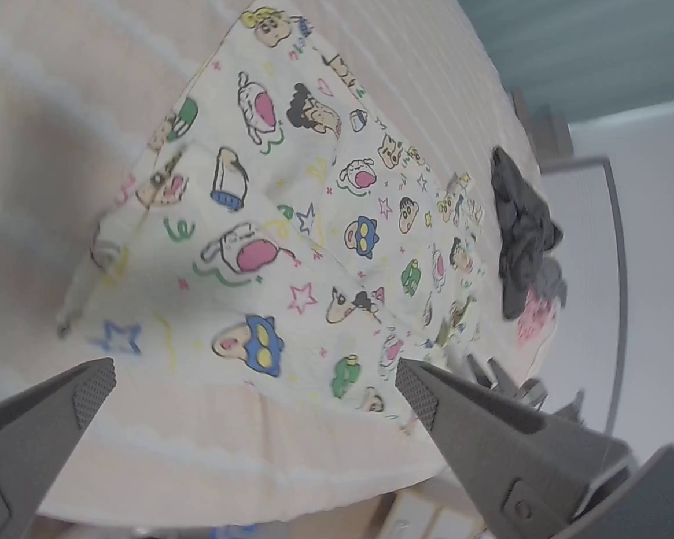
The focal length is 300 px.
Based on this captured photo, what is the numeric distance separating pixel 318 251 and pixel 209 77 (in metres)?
0.154

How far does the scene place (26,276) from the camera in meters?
0.100

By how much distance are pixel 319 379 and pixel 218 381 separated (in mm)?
87

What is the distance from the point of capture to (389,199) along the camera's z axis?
1.157ft

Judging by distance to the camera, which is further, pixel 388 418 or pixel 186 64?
pixel 388 418

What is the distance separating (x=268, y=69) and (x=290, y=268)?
17.1 cm

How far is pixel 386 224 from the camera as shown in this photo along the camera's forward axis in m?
0.346

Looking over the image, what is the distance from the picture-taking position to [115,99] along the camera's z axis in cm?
12.9

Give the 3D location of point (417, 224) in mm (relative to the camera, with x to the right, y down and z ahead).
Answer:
(108, -58, 406)

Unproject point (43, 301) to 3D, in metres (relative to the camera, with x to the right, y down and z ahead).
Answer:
(-0.147, 0.023, 0.108)

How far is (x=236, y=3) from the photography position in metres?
0.189

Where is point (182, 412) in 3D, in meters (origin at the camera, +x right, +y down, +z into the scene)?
(-0.093, 0.097, 0.170)

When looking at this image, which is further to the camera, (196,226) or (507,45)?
(507,45)

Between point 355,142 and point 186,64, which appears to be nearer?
point 186,64

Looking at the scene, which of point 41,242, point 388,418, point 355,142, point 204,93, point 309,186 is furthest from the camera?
point 388,418

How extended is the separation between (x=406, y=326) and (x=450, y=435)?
11.14 inches

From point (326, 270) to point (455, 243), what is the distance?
13.32 inches

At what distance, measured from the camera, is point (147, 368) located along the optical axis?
153 mm

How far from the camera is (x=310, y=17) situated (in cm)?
25.8

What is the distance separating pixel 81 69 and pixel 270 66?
15.6 cm

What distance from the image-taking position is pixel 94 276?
128 mm

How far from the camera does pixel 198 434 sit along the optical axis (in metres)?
0.180

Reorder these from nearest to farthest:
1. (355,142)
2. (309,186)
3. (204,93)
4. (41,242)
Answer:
(41,242)
(204,93)
(309,186)
(355,142)
